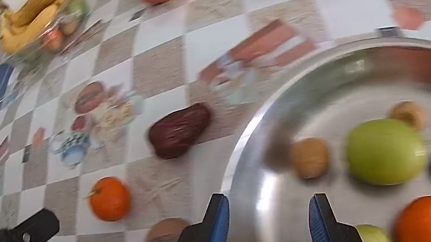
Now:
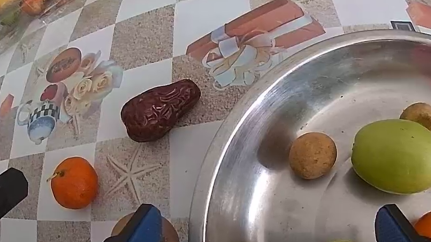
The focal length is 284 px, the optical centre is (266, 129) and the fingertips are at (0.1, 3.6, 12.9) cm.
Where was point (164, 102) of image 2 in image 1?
[182, 124]
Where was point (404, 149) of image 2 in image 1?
[384, 145]
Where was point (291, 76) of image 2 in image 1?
[287, 91]
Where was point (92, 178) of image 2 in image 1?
[125, 193]
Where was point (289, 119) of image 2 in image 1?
[289, 128]
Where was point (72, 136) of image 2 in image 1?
[104, 160]
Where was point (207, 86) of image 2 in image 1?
[218, 106]
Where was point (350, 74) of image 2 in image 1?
[341, 83]
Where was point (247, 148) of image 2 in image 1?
[253, 157]
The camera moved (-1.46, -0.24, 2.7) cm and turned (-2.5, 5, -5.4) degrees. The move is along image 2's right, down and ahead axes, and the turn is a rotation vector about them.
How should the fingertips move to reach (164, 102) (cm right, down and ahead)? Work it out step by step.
Match in image 1: (182, 124)
Lens distortion: small
Without the rotation = (182, 124) rotated by (2.5, -5, 5.4) degrees = (156, 102)
Shift in x = 156 - 164 = -8 px, too small to triangulate
Estimated depth ≈ 17.0 cm
Right of the camera ≈ -6.4 cm
Down from the camera ≈ -1.7 cm
Offset = (right, down, depth) - fingertips = (-6.4, -1.7, 17.0) - (0.1, 3.6, 12.9) = (-6.5, -5.3, 4.1) cm
Between the fingers? no
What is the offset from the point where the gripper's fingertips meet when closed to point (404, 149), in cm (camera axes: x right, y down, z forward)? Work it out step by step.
Match in image 1: (384, 145)
Lens distortion: too large to triangulate
Estimated depth ≈ 12.6 cm
Right of the camera ≈ 6.7 cm
Down from the camera ≈ 1.0 cm
Offset = (right, down, depth) - fingertips = (6.7, 1.0, 12.6) - (0.1, 3.6, 12.9) = (6.6, -2.6, -0.3) cm
Between the fingers? no
